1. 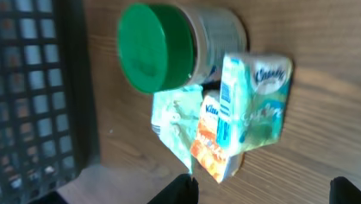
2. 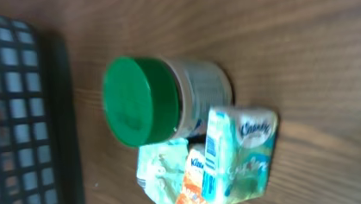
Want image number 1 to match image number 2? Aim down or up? up
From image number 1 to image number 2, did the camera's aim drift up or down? up
